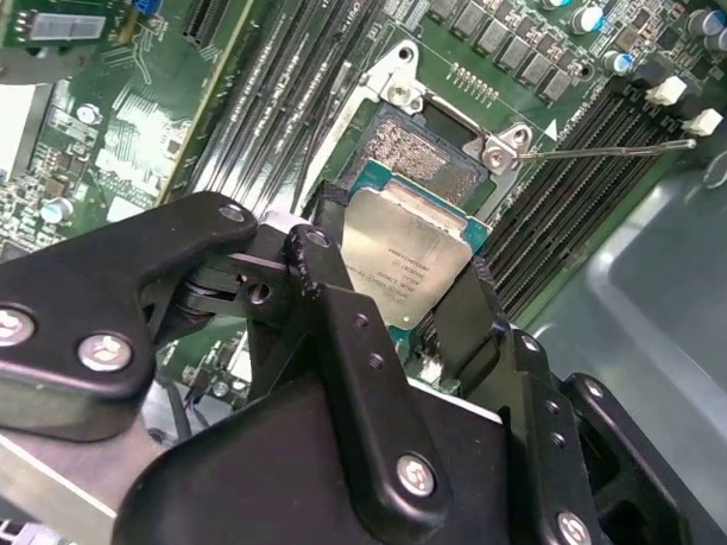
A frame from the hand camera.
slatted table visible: no
the surface at (413, 295) z distance from camera: 6 in
depth reading for the open socket: 7 in
the surface at (523, 126) range from camera: 7 in
cpu in frame: yes
